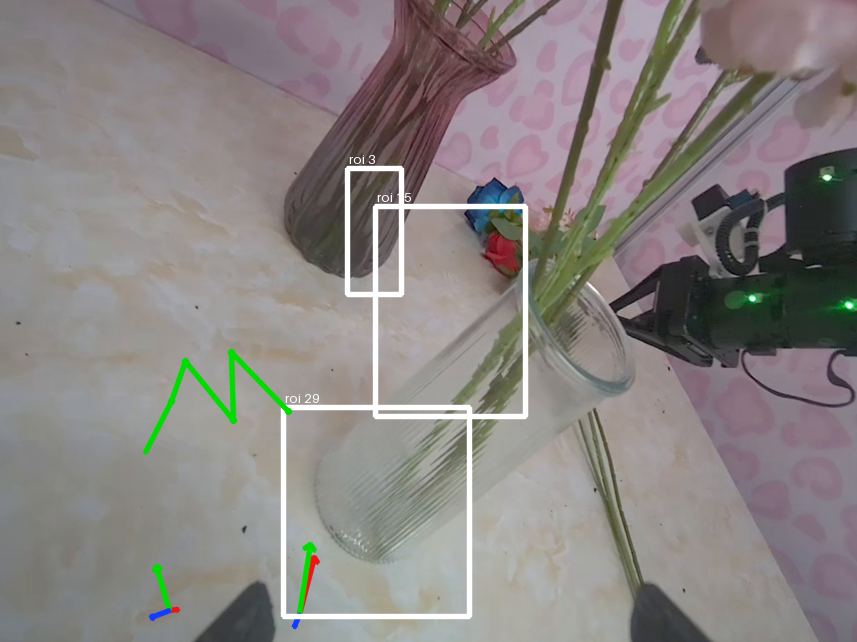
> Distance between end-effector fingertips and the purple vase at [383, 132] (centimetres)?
Approximately 32.1 cm.
